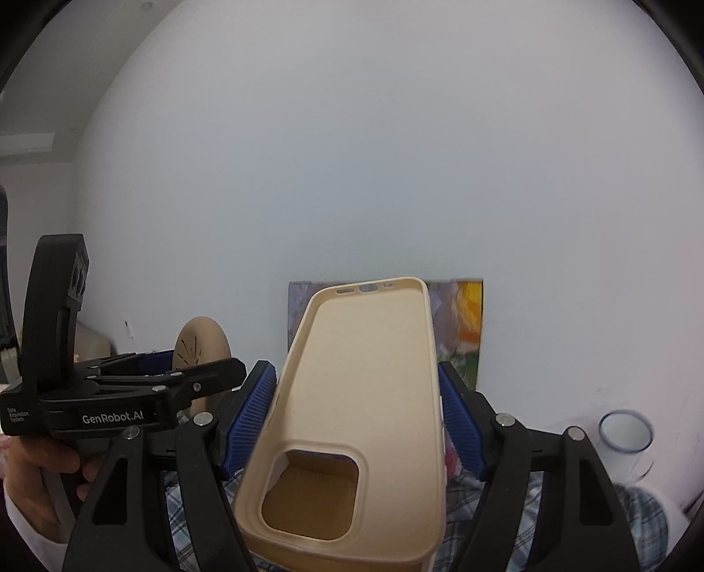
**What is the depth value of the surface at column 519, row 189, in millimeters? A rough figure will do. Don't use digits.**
two hundred eighty-seven millimetres

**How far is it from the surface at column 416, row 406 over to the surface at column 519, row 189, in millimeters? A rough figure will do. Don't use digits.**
three hundred twenty-seven millimetres

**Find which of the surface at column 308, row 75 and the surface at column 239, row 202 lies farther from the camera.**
the surface at column 239, row 202

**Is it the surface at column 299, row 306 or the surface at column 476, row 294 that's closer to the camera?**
the surface at column 476, row 294

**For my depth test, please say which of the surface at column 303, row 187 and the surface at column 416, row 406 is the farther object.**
the surface at column 303, row 187

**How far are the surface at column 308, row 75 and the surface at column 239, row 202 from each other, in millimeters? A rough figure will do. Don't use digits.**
two hundred sixty-seven millimetres

